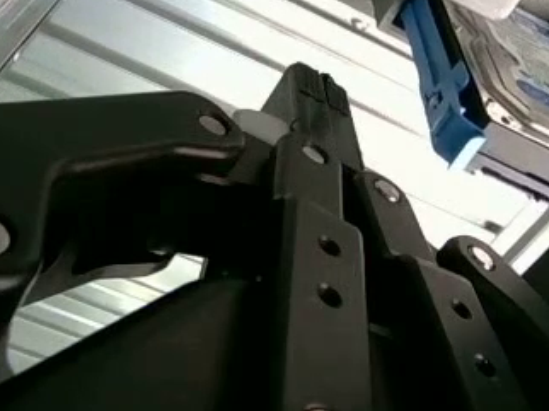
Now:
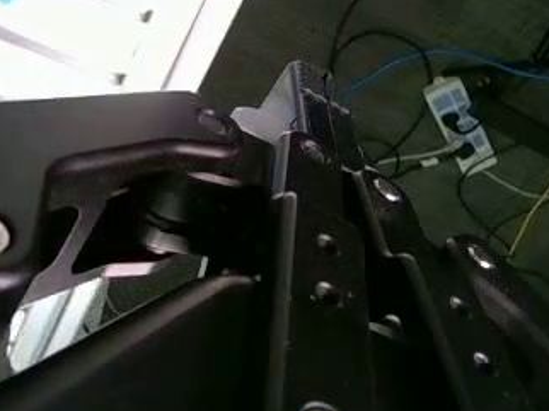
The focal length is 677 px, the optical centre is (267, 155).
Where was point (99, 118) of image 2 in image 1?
on the gripper
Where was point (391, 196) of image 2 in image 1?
on the gripper
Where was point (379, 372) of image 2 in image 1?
on the gripper
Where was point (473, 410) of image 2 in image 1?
on the gripper
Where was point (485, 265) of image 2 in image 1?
on the gripper
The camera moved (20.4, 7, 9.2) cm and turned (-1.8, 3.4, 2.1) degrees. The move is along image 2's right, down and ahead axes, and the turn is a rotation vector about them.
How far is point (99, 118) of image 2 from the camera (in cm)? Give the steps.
In image 1: it moves with the camera, so can't triangulate
Depth by eye ≈ 10.0 cm
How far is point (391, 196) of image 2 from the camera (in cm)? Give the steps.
In image 1: it moves with the camera, so can't triangulate
Depth by eye ≈ 12.6 cm
